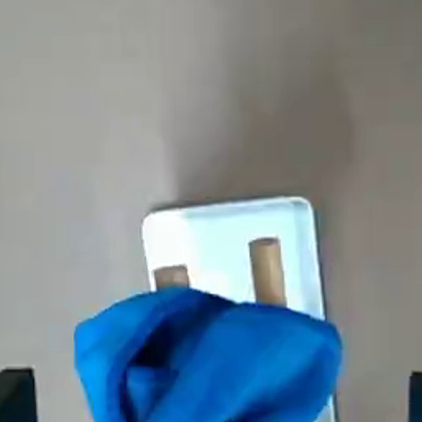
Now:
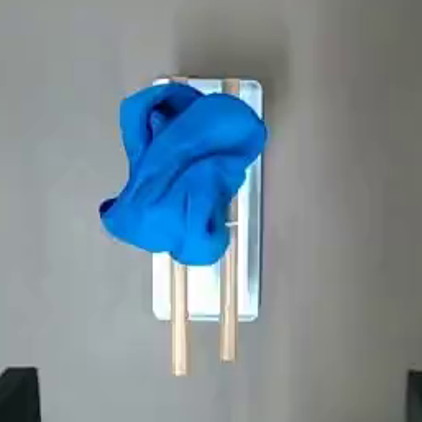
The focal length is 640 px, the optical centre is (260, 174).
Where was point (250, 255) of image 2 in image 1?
out of view
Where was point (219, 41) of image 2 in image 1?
[236, 143]
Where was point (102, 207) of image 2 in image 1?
out of view
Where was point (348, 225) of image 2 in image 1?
out of view
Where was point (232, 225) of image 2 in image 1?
out of view
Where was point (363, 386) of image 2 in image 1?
out of view
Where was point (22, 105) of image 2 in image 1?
out of view
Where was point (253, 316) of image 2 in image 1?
out of view
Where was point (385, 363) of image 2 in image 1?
out of view
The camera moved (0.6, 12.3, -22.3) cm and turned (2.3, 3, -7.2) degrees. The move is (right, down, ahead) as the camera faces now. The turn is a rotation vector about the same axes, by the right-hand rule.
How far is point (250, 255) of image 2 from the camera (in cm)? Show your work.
Same point in image 1: out of view, so can't triangulate
Estimated depth ≈ 64.1 cm
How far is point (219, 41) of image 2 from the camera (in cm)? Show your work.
Same point in image 1: (236, 143)
Lens distortion: small
Corrected for the turn = (236, 143) rotated by (-2.3, -3, 7.2) degrees = (205, 164)
Parallax in y = 164 - 41 = 123 px
Pixels from centre = 164 - 174 = -10 px
Depth = (focal length × move down - pixels from centre × move ahead) / parallax = (640 × 12.3 - (-10) × (-22.3)) / 123 = (7872 - 223) / 123 = 7649 / 123 = 62.2 cm
